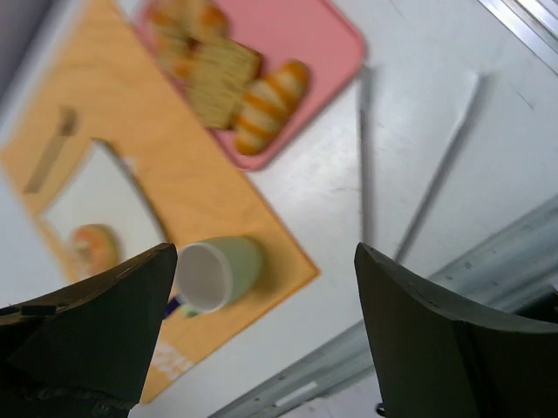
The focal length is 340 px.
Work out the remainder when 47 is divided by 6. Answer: The remainder is 5.
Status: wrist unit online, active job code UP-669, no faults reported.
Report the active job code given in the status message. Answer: The active job code is UP-669.
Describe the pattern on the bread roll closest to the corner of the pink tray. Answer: It has alternating pale and orange-brown stripes.
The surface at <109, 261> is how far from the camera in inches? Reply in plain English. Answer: The camera is separated from the surface at <109, 261> by 21.6 inches.
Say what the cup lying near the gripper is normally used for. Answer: Holding drinks
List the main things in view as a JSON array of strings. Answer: ["pink tray", "striped bread roll", "square cracker-like item", "cup", "orange mat", "white plate-like item", "round orange-brown item", "two thin white sticks", "black gripper fingers"]
